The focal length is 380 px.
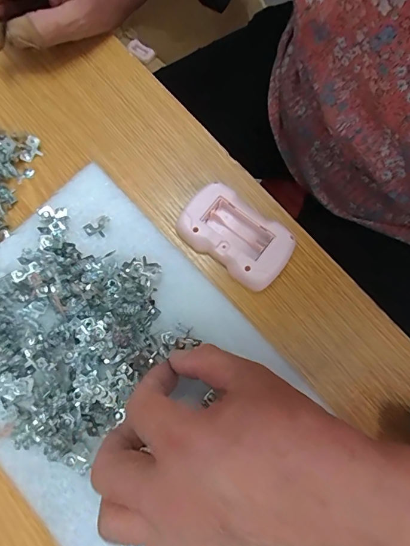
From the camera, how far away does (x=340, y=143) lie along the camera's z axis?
33.9cm

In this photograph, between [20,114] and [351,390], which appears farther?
[20,114]

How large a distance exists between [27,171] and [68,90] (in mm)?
81

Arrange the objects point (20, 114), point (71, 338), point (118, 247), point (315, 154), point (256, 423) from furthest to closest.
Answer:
1. point (315, 154)
2. point (20, 114)
3. point (118, 247)
4. point (71, 338)
5. point (256, 423)

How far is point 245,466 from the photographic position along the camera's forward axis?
0.167 m

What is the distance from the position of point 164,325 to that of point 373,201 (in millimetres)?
251

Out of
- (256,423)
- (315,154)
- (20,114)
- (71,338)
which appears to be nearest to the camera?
(256,423)

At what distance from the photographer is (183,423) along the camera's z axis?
0.601ft

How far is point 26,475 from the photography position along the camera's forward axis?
254mm

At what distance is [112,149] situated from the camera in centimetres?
31.4

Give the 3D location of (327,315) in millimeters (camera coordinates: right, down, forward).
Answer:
(93, 32, 288)

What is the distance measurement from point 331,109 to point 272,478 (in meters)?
0.291

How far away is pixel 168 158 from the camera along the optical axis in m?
0.317

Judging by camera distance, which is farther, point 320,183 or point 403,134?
point 320,183

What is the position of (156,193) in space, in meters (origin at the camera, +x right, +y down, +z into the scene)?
(-0.039, -0.064, 0.308)

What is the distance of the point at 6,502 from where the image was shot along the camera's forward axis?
25.9 cm

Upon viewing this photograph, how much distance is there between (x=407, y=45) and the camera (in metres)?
0.240

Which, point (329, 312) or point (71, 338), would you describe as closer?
point (71, 338)

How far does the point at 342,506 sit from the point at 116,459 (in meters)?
0.111

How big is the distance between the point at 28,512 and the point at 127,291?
16.1 cm

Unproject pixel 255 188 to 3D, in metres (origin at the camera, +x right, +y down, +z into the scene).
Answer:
(0.041, -0.069, 0.310)

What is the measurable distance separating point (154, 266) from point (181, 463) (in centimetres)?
14.2

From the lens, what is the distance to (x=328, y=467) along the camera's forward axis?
0.164 meters
